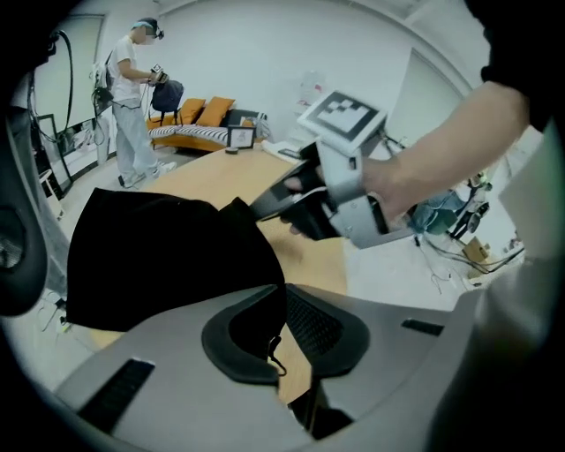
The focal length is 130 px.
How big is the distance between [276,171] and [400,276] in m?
1.01

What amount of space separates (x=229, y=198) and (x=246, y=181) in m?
0.09

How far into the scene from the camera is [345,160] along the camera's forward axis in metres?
0.09

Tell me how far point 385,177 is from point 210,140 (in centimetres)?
160.4

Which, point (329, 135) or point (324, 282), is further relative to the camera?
point (324, 282)

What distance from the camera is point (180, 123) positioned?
50.33 inches

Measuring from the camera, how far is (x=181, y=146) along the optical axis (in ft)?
4.15

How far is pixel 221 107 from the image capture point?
4.306 feet

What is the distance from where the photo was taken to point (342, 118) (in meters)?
0.09

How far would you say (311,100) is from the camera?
1122 mm

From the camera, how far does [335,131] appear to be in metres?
0.09

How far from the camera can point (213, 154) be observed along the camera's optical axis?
18.05 inches

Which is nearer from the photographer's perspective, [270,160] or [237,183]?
[237,183]

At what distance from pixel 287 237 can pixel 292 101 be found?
190.8cm

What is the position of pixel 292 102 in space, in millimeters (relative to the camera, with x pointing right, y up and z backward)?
(154, 1513, -1341)

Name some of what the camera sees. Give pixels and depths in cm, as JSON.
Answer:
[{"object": "orange sofa", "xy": [199, 119], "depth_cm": 132.8}]

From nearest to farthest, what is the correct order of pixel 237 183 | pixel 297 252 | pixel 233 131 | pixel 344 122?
pixel 344 122 → pixel 297 252 → pixel 237 183 → pixel 233 131

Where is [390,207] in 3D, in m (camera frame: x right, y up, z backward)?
(0.111, 0.016, -0.111)
